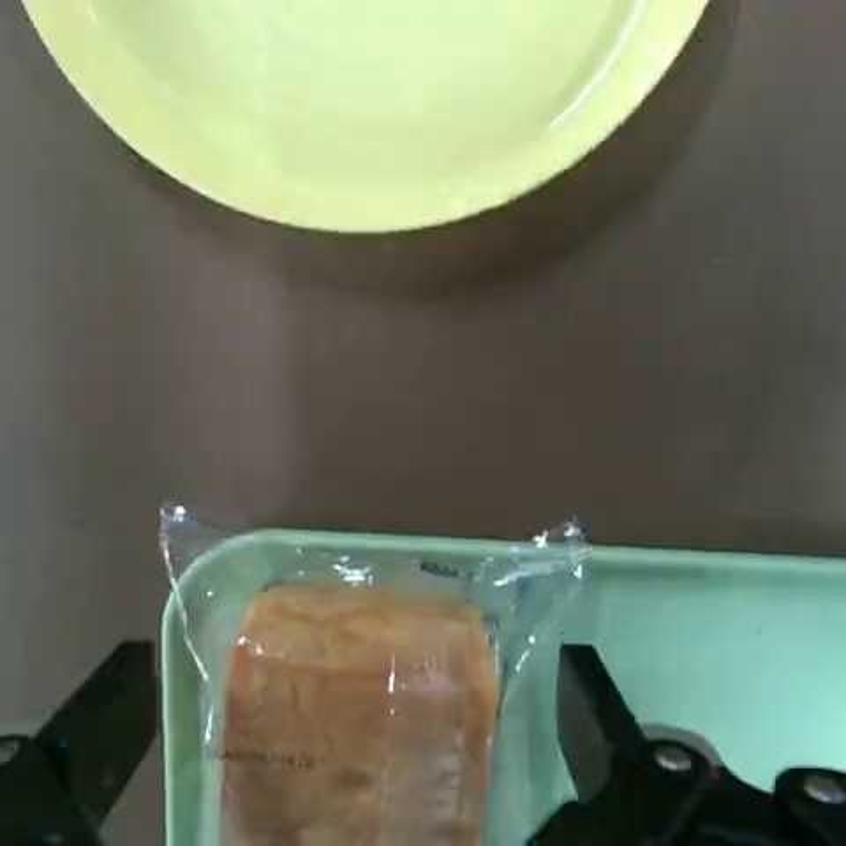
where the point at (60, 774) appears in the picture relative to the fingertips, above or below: below
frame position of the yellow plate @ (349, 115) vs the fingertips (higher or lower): higher
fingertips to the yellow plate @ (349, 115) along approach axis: 5 centimeters
